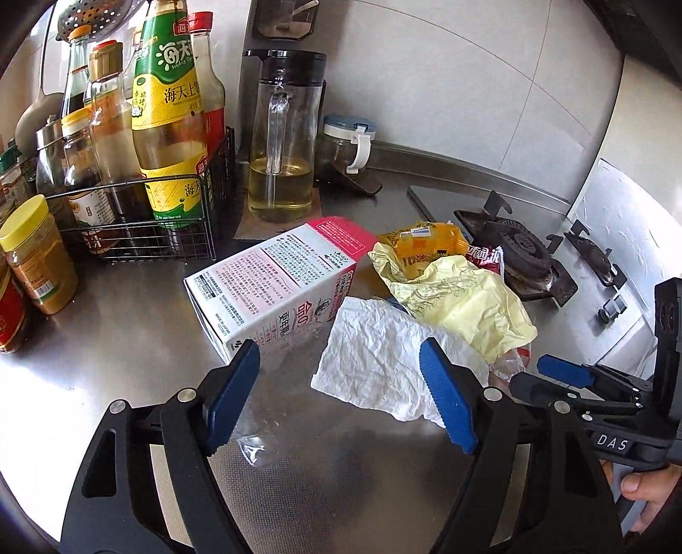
Let me know whether the surface at 233,222 is farther from the camera than 60 centimetres. (yes/no)
no
camera to the surface at 383,303 distance pls
Roughly is fine. Tell me briefly.
Somewhere near 14 centimetres.
I want to know how far the surface at 190,78 is from the camera. Roughly is fine. Answer in a sentence.
It's about 13 centimetres away.
Which is nearer in depth, the surface at 398,313 or the surface at 279,115? Answer in a sentence.
The surface at 398,313 is in front.
Tell me which of the surface at 454,160 and the surface at 337,339 is more distant from the lens. Answer in a sentence.
The more distant is the surface at 454,160.
how far between the surface at 233,222 and the surface at 383,303
Roughly is fine. Answer in a sentence.
My estimate is 22 centimetres.
dist the surface at 190,78 to the surface at 454,160? Roughly is fine. Tell me briefly.
Looks like 54 centimetres.
